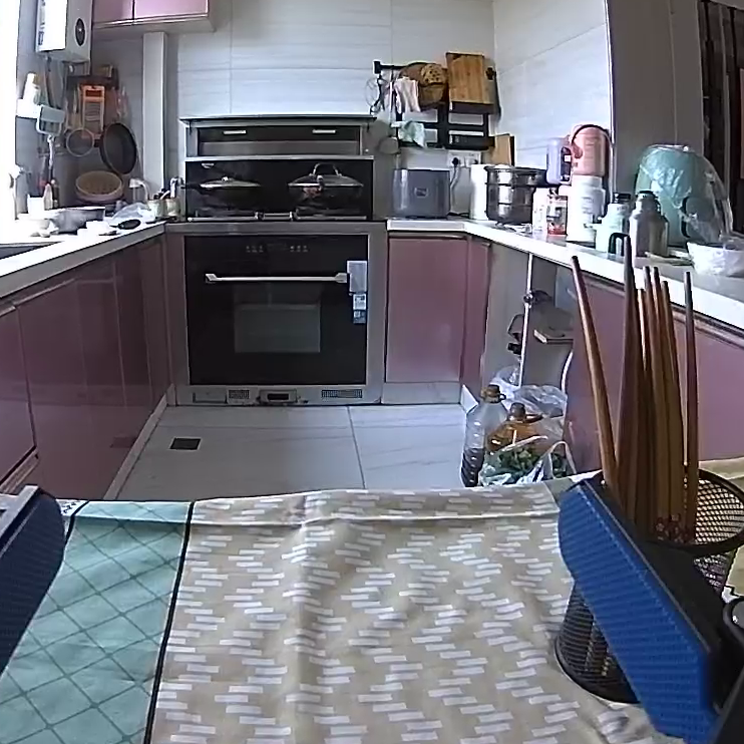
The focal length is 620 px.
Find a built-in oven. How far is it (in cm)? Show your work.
Pixel: (278, 312)
Endpoints: (173, 312), (384, 312)
Apparent size = 384 - 173 = 211 px
Physical size ≈ 86.7 cm
Depth = focal length * physical size / apparent size = 620 * 86.7 / 211 = 254.8 cm
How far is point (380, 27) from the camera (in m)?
2.807
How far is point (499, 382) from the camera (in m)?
2.119
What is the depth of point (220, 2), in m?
2.757
